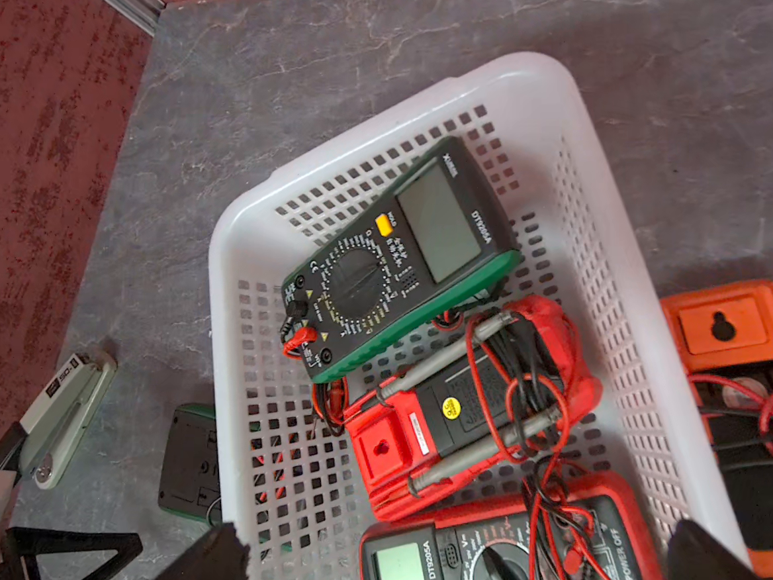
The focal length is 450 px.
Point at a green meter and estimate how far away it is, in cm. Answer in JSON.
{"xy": [404, 257], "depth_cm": 28.0}
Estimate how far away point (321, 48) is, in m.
0.46
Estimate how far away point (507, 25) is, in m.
0.38
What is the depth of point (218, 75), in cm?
51.6
